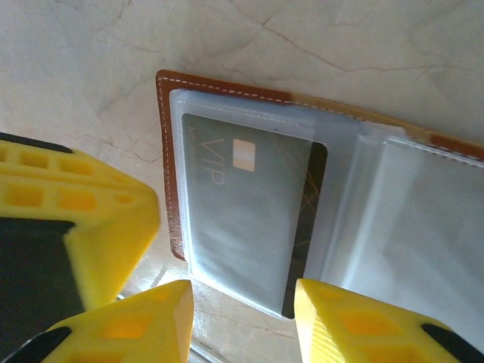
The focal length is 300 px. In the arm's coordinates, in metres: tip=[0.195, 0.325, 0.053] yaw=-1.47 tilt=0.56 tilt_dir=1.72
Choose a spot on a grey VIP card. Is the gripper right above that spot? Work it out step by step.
Grey VIP card: at (254, 179)
Where the gripper would land: (285, 239)
Gap right in the picture ≈ -0.014 m
Gap up in the picture ≈ 0.023 m
Picture right, in the arm's axes = (cos(yaw), sin(yaw)) = (cos(-1.47), sin(-1.47)) = (0.101, -0.995)
Picture up, in the arm's axes = (-sin(yaw), cos(yaw)) = (0.995, 0.101)
Move = gap right × picture right + gap up × picture up = -0.014 × (0.101, -0.995) + 0.023 × (0.995, 0.101) = (0.021, 0.016) m
Goal = tip + move = (0.195, 0.325) + (0.021, 0.016) = (0.216, 0.341) m
Length of the move = √(0.021² + 0.016²) = 0.026 m
Lined up (within 0.02 m)? 0.026 ≥ 0.02, so no
